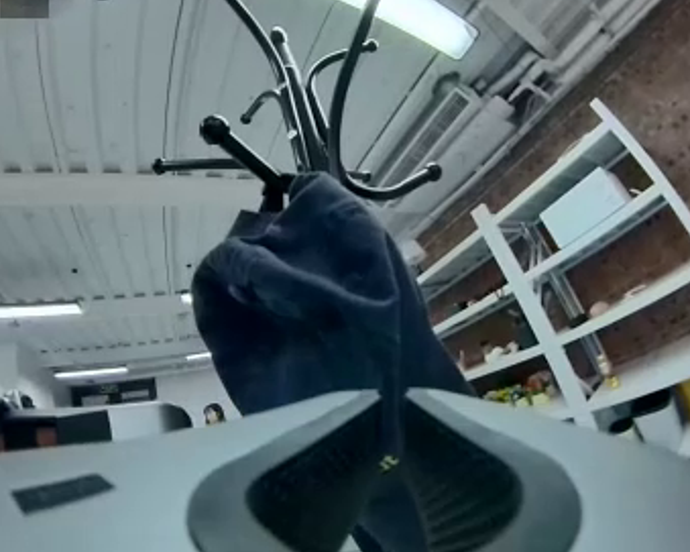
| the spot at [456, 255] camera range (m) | 2.1 |
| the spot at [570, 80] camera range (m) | 1.5 |
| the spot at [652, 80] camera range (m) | 1.2 |
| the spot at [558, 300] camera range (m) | 1.9 |
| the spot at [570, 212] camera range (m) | 1.4 |
